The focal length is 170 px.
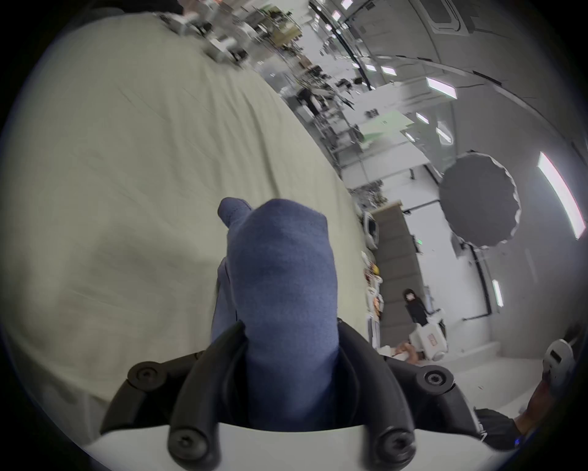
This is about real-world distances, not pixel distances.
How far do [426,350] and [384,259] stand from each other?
3.258 feet

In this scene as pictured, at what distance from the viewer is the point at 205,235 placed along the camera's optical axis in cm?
25.4

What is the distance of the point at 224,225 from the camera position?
289mm

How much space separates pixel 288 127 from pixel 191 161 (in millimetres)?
633

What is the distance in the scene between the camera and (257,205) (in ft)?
1.243

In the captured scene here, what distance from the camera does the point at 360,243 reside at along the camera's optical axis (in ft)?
3.624

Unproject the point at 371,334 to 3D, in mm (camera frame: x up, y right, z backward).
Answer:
(-550, 437, -811)

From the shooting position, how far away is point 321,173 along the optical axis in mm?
884

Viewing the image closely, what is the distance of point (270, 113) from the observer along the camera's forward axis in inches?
24.22

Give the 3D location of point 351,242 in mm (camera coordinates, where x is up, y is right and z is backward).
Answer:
(-32, 317, -926)

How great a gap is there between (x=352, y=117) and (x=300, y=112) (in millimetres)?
2923

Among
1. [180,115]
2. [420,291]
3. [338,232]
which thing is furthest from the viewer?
[420,291]

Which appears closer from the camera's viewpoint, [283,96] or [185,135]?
[185,135]

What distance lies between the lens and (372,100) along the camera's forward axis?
4.118m

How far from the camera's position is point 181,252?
213 mm

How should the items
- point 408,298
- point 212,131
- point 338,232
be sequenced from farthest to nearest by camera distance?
point 338,232 > point 408,298 > point 212,131

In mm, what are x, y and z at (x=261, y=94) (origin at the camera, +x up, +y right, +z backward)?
(647, -146, -616)

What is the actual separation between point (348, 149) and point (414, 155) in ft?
6.130

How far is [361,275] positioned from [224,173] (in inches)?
34.27

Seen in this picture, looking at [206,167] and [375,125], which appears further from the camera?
[375,125]

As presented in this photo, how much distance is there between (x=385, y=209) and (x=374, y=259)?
18.77 inches

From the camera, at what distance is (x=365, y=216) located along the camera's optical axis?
1.270 m

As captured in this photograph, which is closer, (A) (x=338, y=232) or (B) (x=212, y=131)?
(B) (x=212, y=131)
